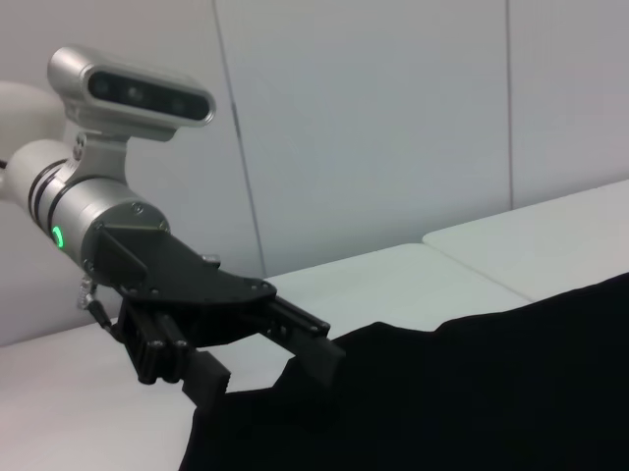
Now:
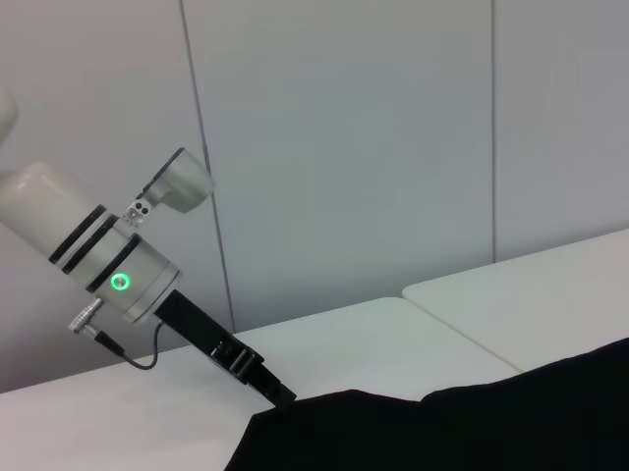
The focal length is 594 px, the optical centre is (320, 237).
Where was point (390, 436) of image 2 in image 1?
[409, 357]
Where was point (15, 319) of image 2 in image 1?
[66, 269]
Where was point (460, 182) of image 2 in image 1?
[477, 131]
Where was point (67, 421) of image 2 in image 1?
[121, 354]
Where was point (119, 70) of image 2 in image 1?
[150, 34]
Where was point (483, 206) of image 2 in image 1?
[499, 155]
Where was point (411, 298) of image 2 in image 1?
[430, 243]
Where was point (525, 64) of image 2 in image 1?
[539, 13]
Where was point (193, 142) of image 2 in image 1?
[221, 101]
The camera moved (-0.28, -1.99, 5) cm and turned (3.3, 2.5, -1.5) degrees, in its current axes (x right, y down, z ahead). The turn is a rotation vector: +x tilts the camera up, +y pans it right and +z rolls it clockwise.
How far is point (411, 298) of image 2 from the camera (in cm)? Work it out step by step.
Same point in image 1: (430, 243)
Lens distortion: small
Corrected for the turn = (430, 243) rotated by (-3.3, -2.5, 1.5) degrees = (403, 280)
Disparity in y = 280 - 298 = -18 px
Pixels from centre = 280 - 237 = 43 px
Depth = (focal length × move down - pixels from centre × move ahead) / disparity = (594 × (-1.99) - 43 × 5) / (-18) = (-1182.06 - 215) / (-18) = -1397.06 / (-18) = 77.6 cm
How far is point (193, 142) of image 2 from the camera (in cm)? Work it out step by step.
Same point in image 1: (221, 101)
Lens distortion: small
Corrected for the turn = (221, 101) rotated by (-3.3, -2.5, 1.5) degrees = (199, 133)
Disparity in y = 133 - 142 = -9 px, too small to triangulate
Depth by eye ≈ 72.8 cm
